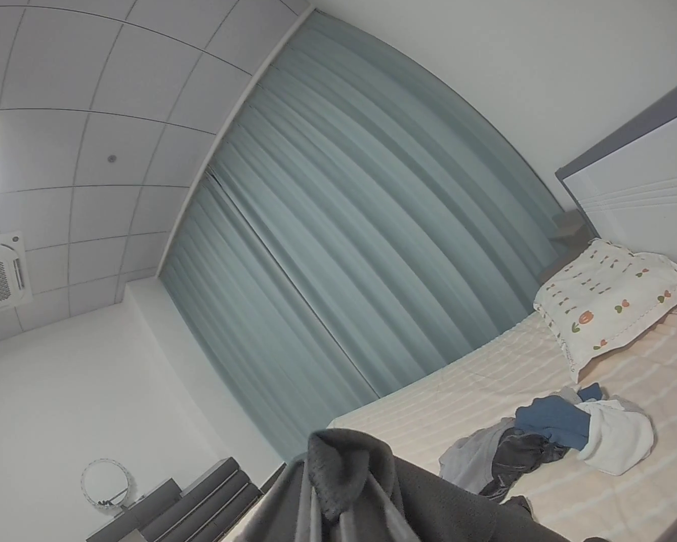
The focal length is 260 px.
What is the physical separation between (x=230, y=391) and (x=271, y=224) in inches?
76.99

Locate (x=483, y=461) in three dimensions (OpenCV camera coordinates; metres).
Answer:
(0.324, 0.389, 0.428)

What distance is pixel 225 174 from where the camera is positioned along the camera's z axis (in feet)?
7.30

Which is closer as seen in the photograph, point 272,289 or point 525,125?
point 525,125

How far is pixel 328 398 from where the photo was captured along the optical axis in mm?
2053

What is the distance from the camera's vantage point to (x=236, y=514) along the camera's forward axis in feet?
5.71

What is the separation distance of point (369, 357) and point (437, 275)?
0.76m

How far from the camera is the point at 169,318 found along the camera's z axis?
272.0 cm

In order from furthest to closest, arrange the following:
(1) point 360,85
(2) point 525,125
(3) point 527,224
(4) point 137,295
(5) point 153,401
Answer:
1. (4) point 137,295
2. (5) point 153,401
3. (1) point 360,85
4. (3) point 527,224
5. (2) point 525,125

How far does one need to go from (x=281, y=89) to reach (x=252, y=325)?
2.03 metres

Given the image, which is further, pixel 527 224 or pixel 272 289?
pixel 272 289

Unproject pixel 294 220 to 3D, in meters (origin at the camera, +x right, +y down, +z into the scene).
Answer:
(-0.326, -0.382, 1.974)

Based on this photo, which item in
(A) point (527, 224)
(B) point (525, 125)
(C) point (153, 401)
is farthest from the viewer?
(C) point (153, 401)

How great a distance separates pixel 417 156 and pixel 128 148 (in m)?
2.06

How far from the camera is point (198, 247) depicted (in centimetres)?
252.6

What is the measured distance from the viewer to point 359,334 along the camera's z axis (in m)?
1.86

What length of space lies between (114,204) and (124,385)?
6.276ft

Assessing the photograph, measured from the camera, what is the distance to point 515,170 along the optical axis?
4.355ft

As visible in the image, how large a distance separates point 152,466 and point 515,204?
3.71 m

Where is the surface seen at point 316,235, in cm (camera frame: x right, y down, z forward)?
(-15.4, -25.8, 190.9)

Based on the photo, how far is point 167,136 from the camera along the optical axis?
5.821 ft

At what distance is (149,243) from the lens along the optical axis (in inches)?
97.86

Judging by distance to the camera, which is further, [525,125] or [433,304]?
[433,304]
